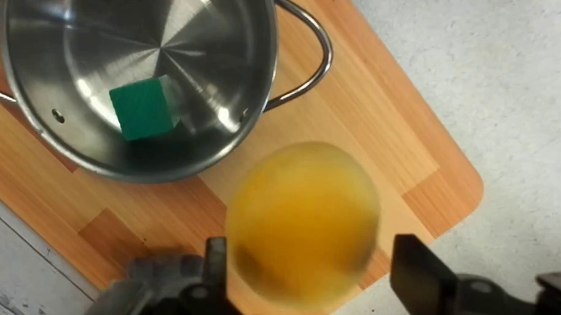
Is the strip of image to the left of the steel pot near (141, 159) wider than the strip to its right? -> no
To set a cup down as far from the green block near (144, 110) as possible, which side of the image should it go on, left or right? -> right
